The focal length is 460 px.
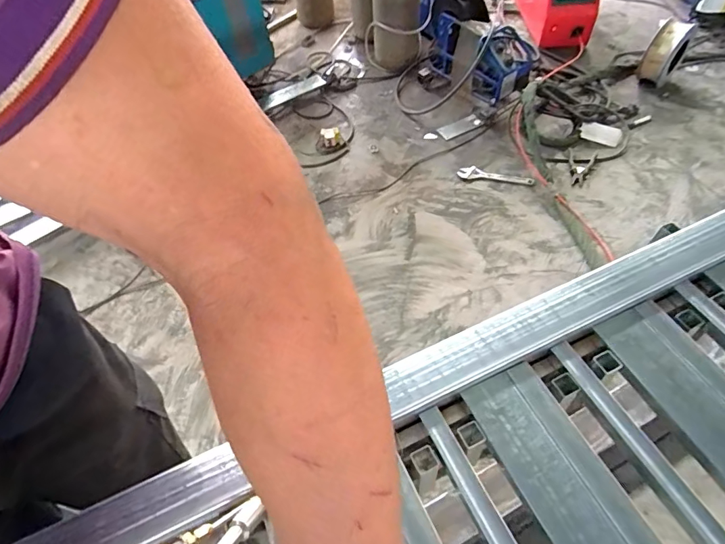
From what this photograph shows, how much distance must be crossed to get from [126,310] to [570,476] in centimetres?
145.6

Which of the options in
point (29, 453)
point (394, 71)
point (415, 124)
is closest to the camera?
point (29, 453)

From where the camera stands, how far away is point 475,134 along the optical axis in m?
1.996

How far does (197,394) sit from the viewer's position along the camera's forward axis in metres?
1.328

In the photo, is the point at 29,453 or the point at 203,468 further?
the point at 29,453

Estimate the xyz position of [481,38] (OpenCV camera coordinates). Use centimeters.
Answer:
(48.3, -94.6, 184.4)

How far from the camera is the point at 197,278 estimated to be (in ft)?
0.560

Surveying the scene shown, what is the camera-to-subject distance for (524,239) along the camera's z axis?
5.347 feet

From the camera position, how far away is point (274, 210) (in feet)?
0.555

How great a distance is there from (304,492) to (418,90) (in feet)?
7.090

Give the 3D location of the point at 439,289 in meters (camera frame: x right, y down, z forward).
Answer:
(0.255, 0.059, 1.513)

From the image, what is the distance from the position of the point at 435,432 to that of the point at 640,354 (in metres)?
0.226

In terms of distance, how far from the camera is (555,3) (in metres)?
2.289

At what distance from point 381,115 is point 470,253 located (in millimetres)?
870

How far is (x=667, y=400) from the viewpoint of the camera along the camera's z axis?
0.440m

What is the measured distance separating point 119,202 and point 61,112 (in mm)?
32

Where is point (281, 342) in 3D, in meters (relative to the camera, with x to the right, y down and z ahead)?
(-0.032, 0.027, 0.177)

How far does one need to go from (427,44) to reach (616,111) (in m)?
0.912

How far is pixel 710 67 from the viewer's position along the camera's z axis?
2153mm

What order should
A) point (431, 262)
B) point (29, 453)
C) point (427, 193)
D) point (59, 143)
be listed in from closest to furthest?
point (59, 143) < point (29, 453) < point (431, 262) < point (427, 193)

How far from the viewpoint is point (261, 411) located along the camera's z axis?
18.4 cm

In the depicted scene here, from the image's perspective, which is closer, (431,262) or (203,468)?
(203,468)

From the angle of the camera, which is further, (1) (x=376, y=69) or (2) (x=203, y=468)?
(1) (x=376, y=69)
